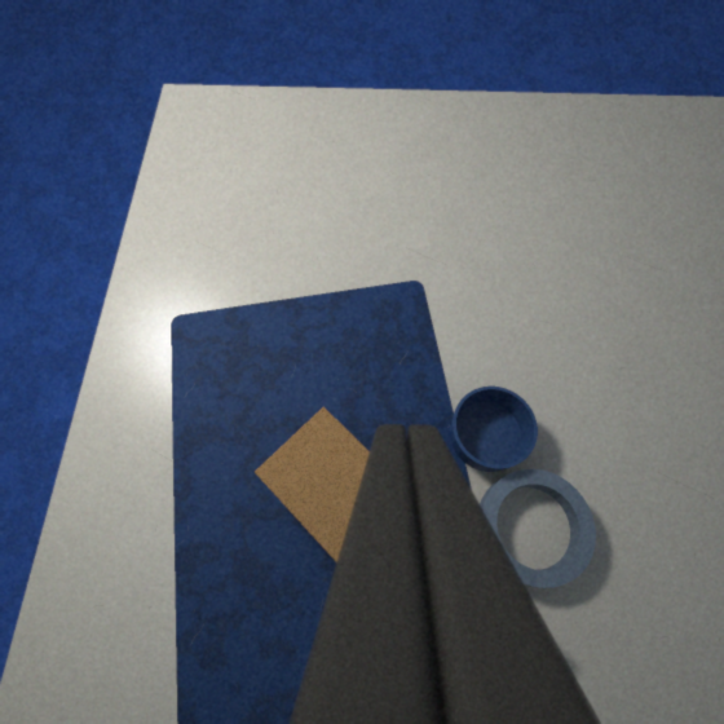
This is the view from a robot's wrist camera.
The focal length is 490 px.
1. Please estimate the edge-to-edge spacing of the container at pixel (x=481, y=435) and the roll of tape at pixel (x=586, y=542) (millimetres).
5
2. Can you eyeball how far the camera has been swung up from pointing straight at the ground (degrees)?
22
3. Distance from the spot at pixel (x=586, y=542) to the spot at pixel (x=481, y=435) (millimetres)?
134
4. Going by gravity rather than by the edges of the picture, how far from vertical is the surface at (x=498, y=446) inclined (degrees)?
90
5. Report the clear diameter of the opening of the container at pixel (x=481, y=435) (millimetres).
75
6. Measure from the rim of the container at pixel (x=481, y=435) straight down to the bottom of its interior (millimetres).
34
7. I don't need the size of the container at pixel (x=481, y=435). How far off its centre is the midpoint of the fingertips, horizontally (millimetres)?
146
